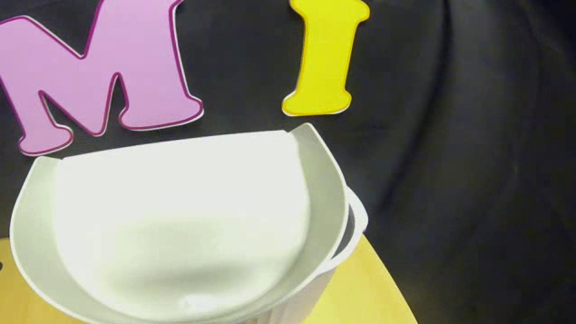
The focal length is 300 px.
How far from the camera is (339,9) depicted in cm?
28.6

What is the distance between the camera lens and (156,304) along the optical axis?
121 millimetres

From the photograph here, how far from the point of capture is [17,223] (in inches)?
3.98

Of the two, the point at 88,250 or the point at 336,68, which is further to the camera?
the point at 336,68

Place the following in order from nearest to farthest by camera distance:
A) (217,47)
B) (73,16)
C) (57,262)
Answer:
(57,262), (73,16), (217,47)

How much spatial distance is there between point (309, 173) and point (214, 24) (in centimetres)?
17.9

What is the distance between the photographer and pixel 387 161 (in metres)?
0.499

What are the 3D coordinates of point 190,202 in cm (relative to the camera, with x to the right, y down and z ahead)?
(-5.7, 2.7, 16.1)

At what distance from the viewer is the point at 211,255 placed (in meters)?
0.148

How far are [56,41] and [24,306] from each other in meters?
0.418

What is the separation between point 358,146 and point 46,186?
41.7 centimetres

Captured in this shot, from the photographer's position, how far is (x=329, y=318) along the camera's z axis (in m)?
0.324

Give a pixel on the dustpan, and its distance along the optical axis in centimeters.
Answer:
(180,231), 15.1 centimeters

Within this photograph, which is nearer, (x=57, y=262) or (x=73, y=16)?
(x=57, y=262)

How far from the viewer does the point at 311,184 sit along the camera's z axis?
0.591ft

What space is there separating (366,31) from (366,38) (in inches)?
0.43

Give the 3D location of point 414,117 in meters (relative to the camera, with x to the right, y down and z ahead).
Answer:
(0.221, -0.089, 0.457)

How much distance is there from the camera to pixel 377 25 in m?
0.321

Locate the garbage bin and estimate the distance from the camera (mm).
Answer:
(322, 306), 340 mm
